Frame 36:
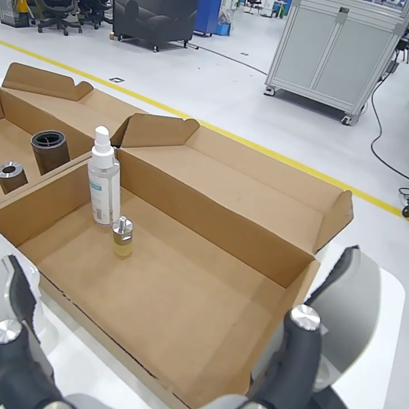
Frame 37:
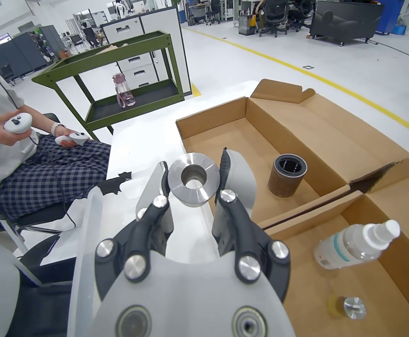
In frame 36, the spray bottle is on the left.
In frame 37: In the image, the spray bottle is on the right.
